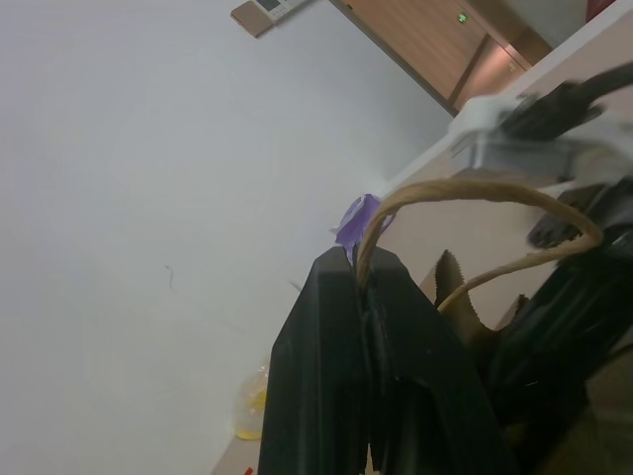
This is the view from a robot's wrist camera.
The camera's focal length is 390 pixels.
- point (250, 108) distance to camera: 893 mm
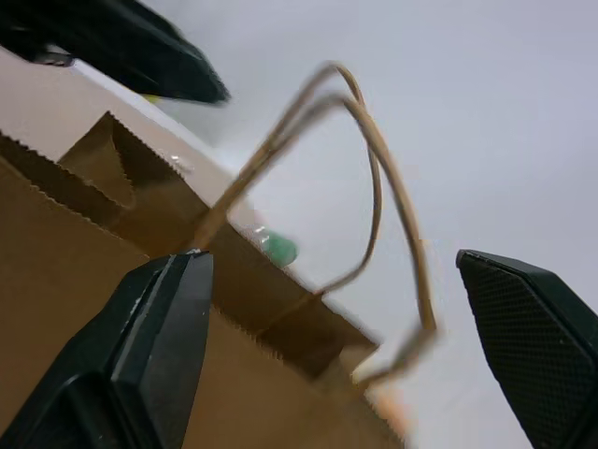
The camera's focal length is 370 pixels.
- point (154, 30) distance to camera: 129 mm
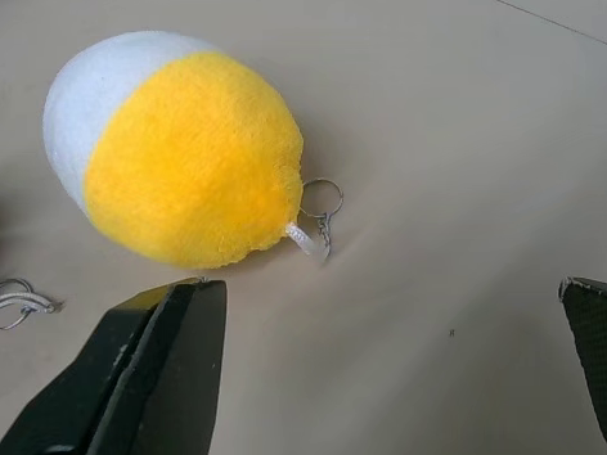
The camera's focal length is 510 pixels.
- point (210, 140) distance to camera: 131 mm
